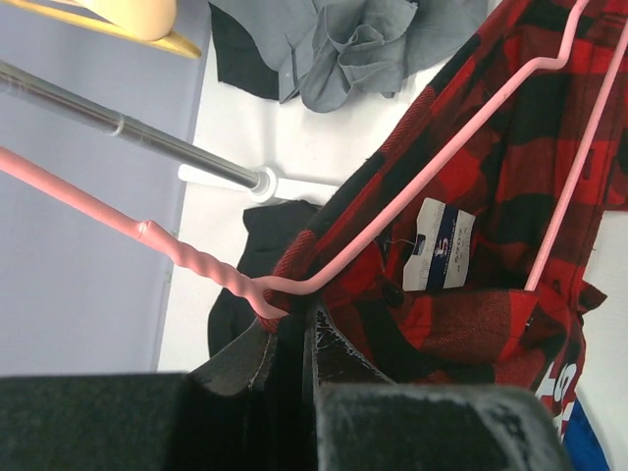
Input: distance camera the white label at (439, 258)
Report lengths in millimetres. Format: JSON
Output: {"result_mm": 214}
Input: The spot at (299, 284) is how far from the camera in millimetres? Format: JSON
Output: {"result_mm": 120}
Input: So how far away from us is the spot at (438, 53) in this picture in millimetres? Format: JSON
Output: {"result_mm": 460}
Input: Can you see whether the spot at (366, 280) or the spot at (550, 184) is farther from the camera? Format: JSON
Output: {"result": "spot at (550, 184)"}
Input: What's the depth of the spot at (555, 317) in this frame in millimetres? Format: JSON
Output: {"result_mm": 214}
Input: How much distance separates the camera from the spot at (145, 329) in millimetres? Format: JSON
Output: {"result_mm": 696}
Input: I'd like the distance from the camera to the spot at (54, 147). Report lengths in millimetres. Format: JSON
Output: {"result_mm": 533}
